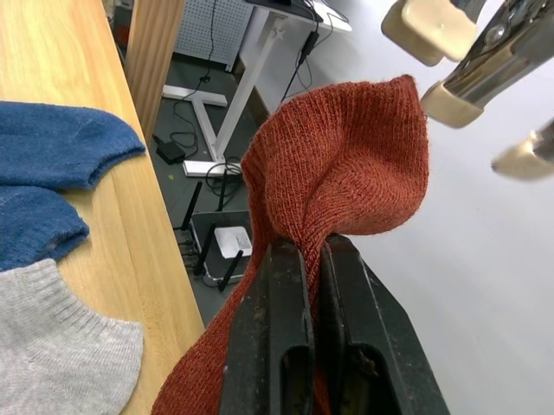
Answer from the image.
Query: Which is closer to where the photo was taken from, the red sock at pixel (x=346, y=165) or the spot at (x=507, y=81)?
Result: red sock at pixel (x=346, y=165)
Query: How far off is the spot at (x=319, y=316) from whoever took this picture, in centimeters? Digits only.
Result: 7.4
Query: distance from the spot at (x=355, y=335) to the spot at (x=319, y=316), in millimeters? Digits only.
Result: 14
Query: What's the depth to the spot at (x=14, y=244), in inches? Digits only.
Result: 7.6
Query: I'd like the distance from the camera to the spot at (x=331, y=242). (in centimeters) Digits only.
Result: 8.0
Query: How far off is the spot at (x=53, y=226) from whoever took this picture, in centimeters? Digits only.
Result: 20.5
